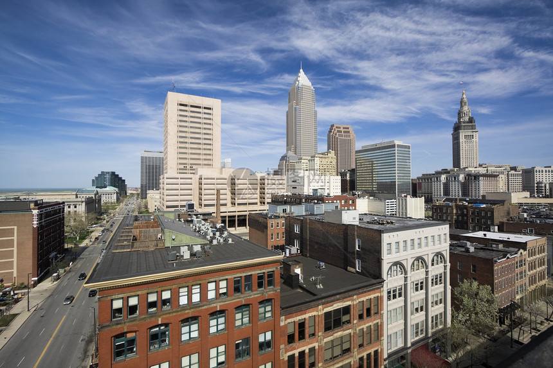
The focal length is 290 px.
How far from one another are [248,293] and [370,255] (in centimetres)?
1931

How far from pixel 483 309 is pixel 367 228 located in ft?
83.2

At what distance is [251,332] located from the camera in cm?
2952

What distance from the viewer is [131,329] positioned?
79.1ft

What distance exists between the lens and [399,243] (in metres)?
40.2

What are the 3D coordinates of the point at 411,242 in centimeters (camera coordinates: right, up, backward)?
(1977, -855, -4169)

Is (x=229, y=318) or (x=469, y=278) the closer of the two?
(x=229, y=318)

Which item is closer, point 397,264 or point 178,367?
point 178,367

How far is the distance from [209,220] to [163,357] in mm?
48877

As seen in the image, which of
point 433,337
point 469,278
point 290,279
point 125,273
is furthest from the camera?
point 469,278

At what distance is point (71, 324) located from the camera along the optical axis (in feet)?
170

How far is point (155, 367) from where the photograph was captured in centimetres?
2500

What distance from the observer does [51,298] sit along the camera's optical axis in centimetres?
6366

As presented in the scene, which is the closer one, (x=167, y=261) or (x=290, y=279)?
(x=167, y=261)

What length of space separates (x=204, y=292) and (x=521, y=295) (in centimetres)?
6746

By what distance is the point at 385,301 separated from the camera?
3934 centimetres

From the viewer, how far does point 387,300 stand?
39.7 meters

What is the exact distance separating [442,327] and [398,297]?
12360 millimetres

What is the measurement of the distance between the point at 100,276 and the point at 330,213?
3509 cm

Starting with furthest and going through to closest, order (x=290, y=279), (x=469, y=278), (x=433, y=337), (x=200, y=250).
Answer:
1. (x=469, y=278)
2. (x=433, y=337)
3. (x=290, y=279)
4. (x=200, y=250)

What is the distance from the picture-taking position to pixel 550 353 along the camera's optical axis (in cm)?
356

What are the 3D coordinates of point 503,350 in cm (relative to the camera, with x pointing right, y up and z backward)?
(3723, -2738, -4675)

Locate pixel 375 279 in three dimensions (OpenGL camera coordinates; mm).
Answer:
(13508, -13024, -39062)
